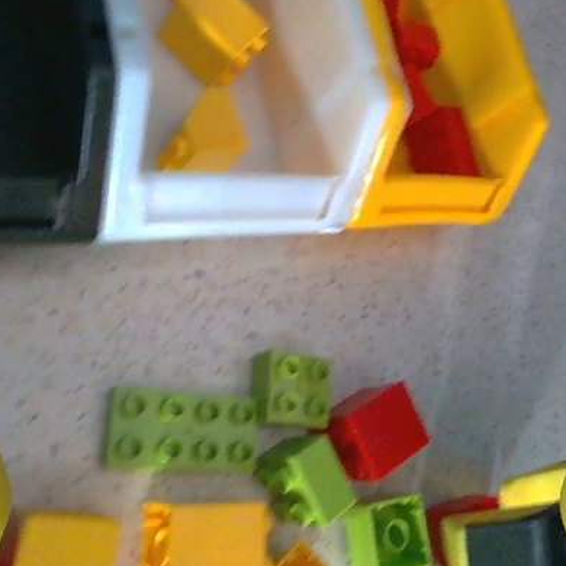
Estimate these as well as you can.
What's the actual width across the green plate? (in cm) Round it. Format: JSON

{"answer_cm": 3}

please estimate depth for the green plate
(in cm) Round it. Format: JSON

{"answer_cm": 23}

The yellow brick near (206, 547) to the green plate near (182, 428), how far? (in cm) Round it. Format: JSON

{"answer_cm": 5}

